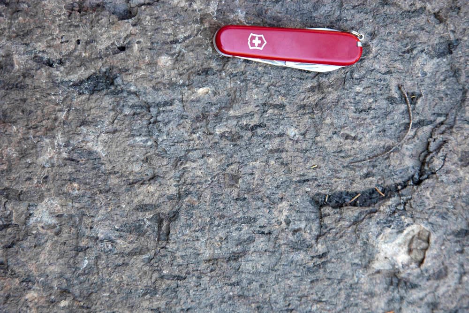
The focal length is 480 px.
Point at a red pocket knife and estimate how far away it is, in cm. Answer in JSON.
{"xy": [291, 46], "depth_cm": 18.8}
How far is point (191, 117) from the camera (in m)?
0.190
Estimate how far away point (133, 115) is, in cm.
19.0
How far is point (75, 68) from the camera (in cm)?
18.9
